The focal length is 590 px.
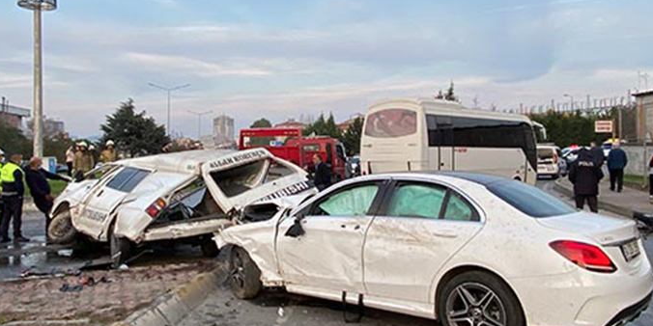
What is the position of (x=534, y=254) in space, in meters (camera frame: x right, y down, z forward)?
(1.59, 0.70, 4.54)

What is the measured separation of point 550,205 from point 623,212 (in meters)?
11.6

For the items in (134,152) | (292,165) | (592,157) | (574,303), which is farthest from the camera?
(134,152)

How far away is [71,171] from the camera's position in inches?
671

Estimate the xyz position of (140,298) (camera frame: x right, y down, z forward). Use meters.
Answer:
(-1.99, 1.45, 6.22)

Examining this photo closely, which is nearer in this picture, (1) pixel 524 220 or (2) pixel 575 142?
(1) pixel 524 220

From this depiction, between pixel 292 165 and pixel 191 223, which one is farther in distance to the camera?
pixel 292 165

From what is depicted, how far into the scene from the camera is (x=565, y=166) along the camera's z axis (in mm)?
35142

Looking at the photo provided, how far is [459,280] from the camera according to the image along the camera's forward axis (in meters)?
4.89

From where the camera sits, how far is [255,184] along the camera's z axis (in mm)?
9351

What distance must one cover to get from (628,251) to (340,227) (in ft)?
8.08

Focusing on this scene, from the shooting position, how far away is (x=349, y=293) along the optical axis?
5657mm

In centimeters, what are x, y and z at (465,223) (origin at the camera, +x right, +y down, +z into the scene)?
(116, 51, 499)

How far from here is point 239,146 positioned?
3198 centimetres

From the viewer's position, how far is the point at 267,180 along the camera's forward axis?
958 cm

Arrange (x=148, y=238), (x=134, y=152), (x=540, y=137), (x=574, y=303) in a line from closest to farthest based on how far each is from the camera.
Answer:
(x=574, y=303) → (x=148, y=238) → (x=540, y=137) → (x=134, y=152)

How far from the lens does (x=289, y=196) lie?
29.0 ft

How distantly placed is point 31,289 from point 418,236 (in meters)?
4.65

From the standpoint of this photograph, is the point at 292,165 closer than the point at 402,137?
Yes

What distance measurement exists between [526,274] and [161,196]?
5.19 meters

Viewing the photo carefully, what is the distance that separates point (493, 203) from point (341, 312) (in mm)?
2066

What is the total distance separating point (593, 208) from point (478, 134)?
7.33 m

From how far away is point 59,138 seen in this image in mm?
70028
